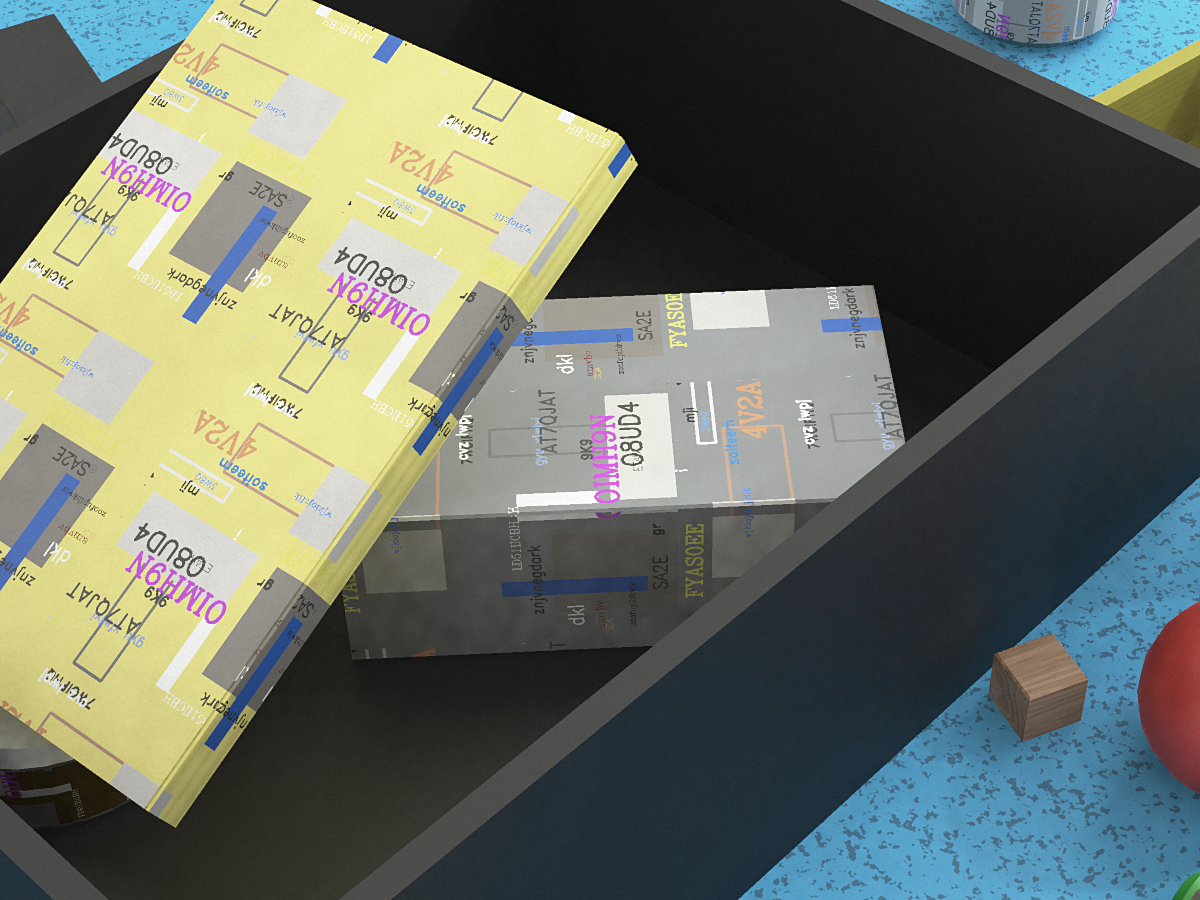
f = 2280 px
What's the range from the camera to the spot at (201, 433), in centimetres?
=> From the viewpoint of this photo, the spot at (201, 433) is 62.6 cm away.
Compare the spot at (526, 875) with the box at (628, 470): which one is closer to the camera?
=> Weighing the spot at (526, 875) against the box at (628, 470) for camera distance, the nearer is the spot at (526, 875).
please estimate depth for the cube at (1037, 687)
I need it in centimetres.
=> The image puts the cube at (1037, 687) at a depth of 66.3 cm.
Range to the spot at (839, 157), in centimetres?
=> The distance from the camera to the spot at (839, 157) comes out to 79.0 cm.
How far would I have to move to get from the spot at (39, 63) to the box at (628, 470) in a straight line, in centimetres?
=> The straight-line distance between the spot at (39, 63) and the box at (628, 470) is 30.5 cm.
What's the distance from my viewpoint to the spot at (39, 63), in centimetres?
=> The spot at (39, 63) lies at roughly 83.2 cm from the camera.
